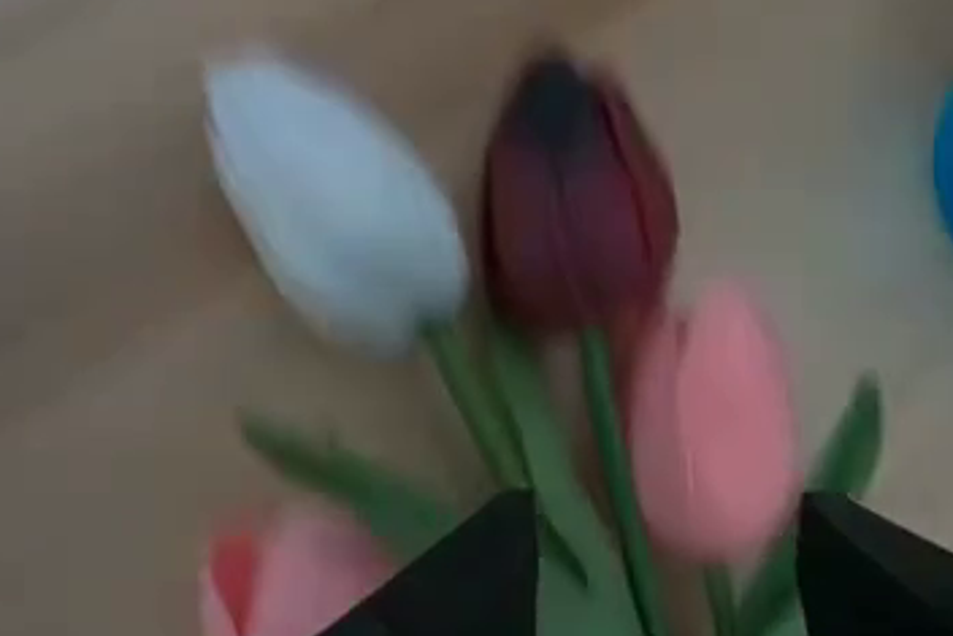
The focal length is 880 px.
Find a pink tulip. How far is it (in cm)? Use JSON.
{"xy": [710, 396], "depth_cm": 15.1}
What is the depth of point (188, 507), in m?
0.137
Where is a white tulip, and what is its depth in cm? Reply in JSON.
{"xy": [331, 188], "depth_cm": 12.7}
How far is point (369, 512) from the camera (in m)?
0.144
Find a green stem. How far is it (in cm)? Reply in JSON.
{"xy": [494, 439], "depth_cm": 15.1}
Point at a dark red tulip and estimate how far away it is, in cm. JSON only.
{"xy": [578, 182], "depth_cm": 14.3}
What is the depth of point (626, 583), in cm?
15.6
